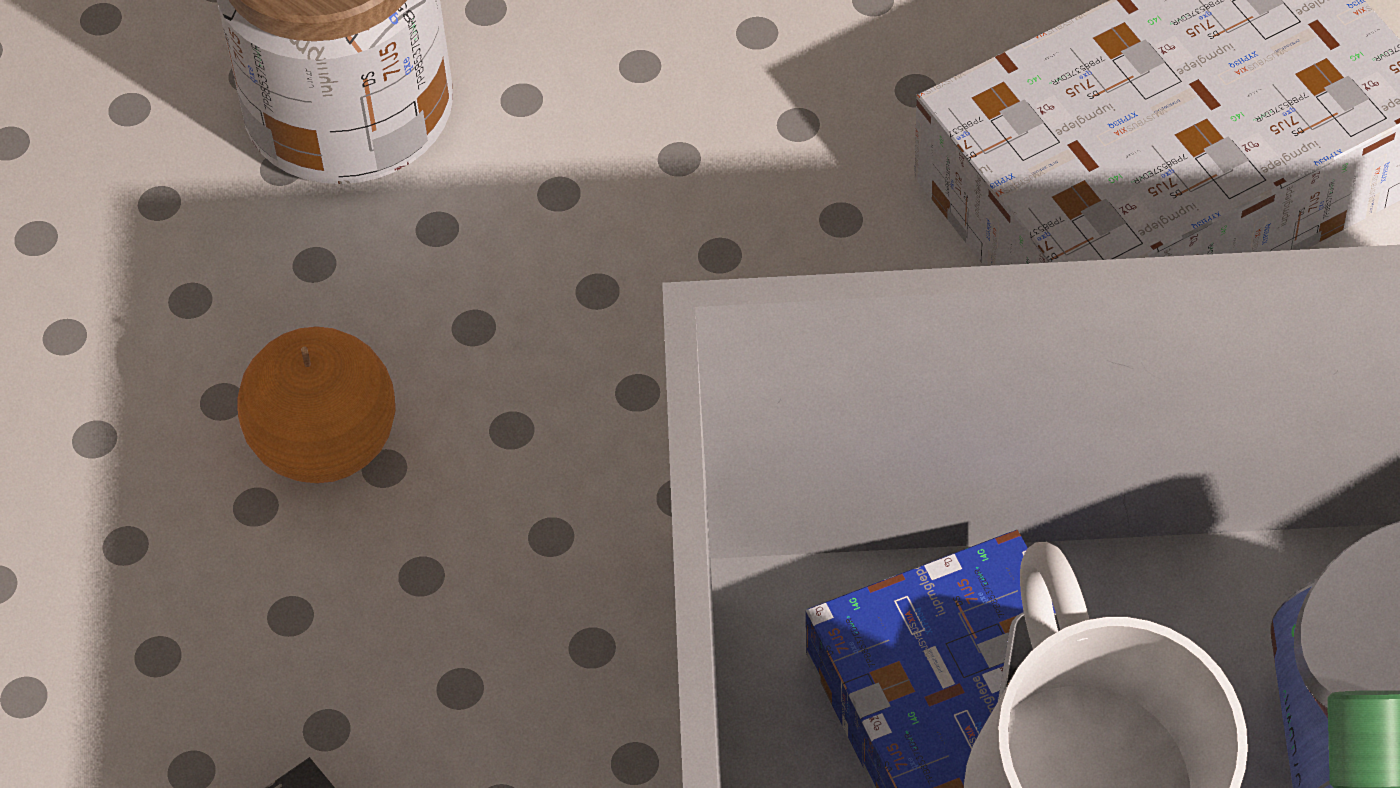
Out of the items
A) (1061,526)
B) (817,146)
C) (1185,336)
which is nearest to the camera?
(1185,336)

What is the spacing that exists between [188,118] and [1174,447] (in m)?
0.45

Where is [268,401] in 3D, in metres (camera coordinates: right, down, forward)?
(-0.163, 0.003, 1.368)

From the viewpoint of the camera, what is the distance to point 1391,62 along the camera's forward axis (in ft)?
4.70

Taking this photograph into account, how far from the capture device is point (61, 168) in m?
1.50

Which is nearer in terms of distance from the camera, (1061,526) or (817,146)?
(1061,526)

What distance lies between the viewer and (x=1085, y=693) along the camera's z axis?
122.6cm

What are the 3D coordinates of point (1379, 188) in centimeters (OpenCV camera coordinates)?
(27.1, -8.2, 144.6)

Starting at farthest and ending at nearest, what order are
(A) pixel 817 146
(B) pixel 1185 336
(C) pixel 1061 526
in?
(A) pixel 817 146, (C) pixel 1061 526, (B) pixel 1185 336

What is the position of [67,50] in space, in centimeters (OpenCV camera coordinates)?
(-26.7, -14.5, 153.1)

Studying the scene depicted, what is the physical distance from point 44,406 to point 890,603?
13.87 inches

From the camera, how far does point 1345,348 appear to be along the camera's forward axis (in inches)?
50.23

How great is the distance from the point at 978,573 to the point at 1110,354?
107 mm

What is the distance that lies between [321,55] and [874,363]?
27.9 centimetres

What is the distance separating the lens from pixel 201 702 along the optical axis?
1355 millimetres

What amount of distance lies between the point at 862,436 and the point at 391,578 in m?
0.20

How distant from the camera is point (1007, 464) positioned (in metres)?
1.33

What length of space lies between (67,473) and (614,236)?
0.782ft

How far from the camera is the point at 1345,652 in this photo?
122.1cm

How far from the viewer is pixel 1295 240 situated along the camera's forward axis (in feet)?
4.73

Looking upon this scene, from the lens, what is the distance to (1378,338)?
4.172ft

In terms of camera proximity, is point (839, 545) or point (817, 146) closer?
point (839, 545)

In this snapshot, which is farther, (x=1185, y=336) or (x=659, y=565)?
(x=659, y=565)
